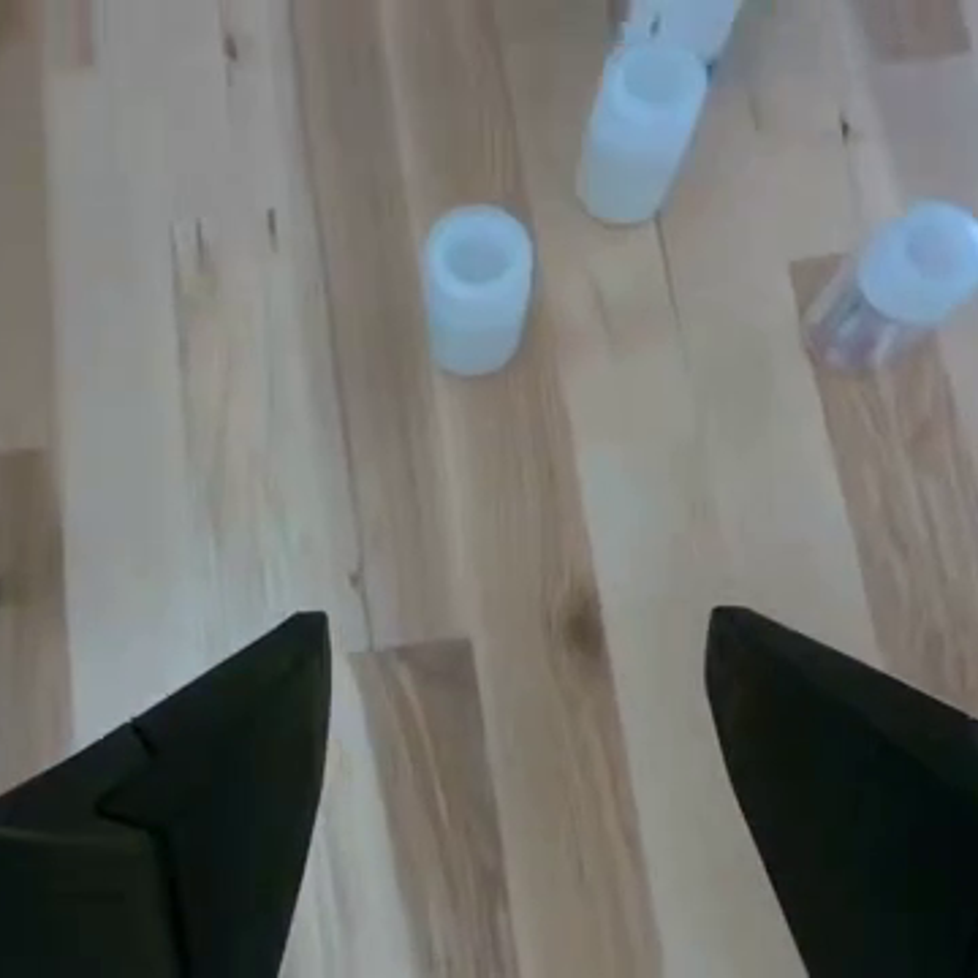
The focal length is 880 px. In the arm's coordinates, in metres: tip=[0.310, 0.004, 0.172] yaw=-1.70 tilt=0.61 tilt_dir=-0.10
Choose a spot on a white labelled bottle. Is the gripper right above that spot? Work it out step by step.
White labelled bottle: pixel (914, 273)
Spot straight below the gripper: (482, 702)
Gap right in the picture ≈ 0.122 m
Gap up in the picture ≈ 0.117 m
Picture right, in the arm's axes = (cos(yaw), sin(yaw)) = (cos(-1.70), sin(-1.70)) = (-0.129, -0.992)
Picture up, in the arm's axes = (-sin(yaw), cos(yaw)) = (0.992, -0.129)
Move = gap right × picture right + gap up × picture up = 0.122 × (-0.129, -0.992) + 0.117 × (0.992, -0.129) = (0.100, -0.136) m
Target = tip + move = (0.310, 0.004) + (0.100, -0.136) = (0.410, -0.132) m
Distance to move = √(0.100² + (-0.136)²) = 0.169 m
Lined up (within 0.02 m)? 0.169 ≥ 0.02, so no
